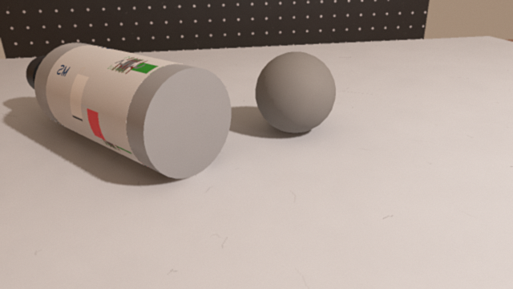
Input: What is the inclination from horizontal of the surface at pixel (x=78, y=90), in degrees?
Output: 64°.
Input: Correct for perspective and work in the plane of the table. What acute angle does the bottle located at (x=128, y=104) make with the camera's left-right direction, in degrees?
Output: 41°.
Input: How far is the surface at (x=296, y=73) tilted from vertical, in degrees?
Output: 42°.
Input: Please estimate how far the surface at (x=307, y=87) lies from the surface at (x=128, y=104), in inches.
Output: 4.3 inches.
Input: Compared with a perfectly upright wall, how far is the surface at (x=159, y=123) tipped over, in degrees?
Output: 0°.
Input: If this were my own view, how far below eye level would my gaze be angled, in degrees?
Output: 24°.
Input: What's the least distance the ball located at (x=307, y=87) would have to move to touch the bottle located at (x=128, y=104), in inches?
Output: 1.2 inches.
